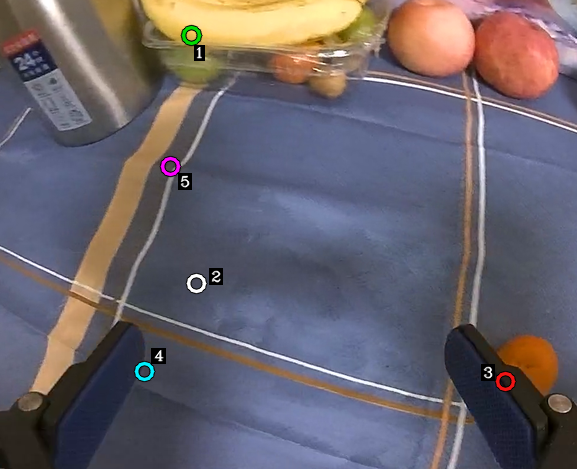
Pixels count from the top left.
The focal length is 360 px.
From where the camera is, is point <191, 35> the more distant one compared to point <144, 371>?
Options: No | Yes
Yes
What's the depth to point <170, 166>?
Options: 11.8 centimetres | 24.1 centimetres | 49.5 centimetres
24.1 centimetres
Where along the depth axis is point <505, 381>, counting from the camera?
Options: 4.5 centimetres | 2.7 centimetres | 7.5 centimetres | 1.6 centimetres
7.5 centimetres
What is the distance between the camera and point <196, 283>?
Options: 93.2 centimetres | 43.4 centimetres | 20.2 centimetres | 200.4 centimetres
20.2 centimetres
